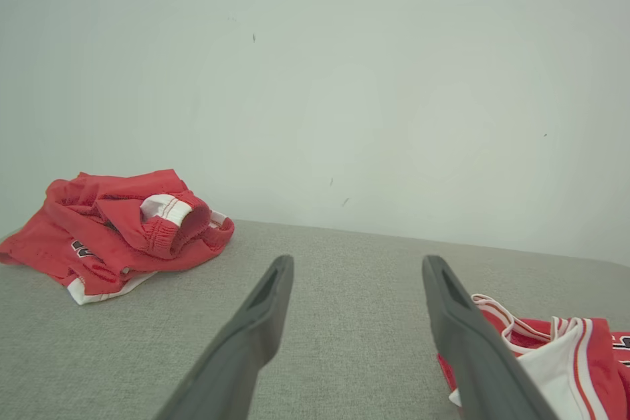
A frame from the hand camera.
How much distance separates the camera from the garment at (118, 229)? Reply in plain English.
Answer:
That's 10.5 inches.
How wide must the gripper open to fit around the garment at (118, 229)? Reply in plain English.
Answer:
4.4 inches, roughly.
